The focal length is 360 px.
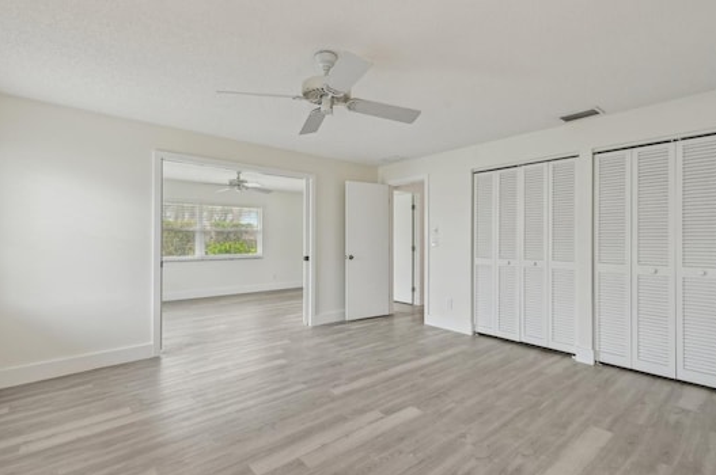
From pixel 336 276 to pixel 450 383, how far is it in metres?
2.60

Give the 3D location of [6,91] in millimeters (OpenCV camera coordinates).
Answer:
(-2802, -1159, 2958)

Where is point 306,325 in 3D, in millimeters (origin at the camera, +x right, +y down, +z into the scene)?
(-706, 1227, 4959)

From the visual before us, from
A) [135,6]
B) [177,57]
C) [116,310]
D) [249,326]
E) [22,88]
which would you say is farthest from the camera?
[249,326]

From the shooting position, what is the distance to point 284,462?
1934 mm

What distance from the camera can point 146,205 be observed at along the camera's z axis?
3.67m

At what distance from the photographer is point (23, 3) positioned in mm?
1856

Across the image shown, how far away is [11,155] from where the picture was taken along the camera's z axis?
3.04 meters

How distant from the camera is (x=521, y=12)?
186 centimetres

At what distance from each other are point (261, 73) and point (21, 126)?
7.23 feet

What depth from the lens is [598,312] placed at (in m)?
3.41

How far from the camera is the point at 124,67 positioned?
2.52 meters

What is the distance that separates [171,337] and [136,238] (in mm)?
1485

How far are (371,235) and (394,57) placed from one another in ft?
10.8

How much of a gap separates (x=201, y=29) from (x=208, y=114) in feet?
4.84

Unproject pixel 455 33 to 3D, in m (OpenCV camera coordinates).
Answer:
(0.56, -1.16, 2.06)

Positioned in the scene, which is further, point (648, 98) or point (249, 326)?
point (249, 326)

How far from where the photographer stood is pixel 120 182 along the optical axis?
11.6 feet

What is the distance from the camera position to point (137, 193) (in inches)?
143

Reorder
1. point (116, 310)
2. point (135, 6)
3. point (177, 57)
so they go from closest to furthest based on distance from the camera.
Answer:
point (135, 6) < point (177, 57) < point (116, 310)

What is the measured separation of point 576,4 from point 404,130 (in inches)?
85.3

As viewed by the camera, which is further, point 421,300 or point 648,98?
point 421,300

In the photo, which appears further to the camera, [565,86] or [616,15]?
[565,86]
